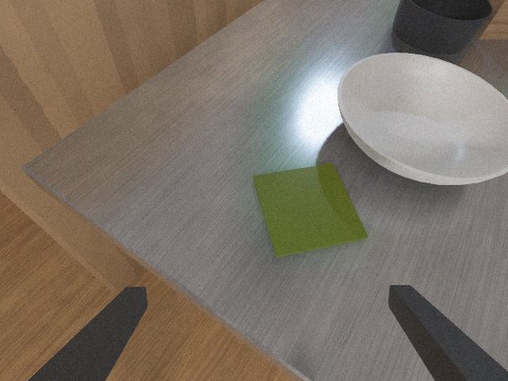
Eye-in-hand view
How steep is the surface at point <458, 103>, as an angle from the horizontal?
46°
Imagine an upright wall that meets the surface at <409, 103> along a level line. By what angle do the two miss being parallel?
61°
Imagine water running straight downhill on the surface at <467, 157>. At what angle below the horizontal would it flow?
35°
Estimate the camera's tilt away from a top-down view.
34°
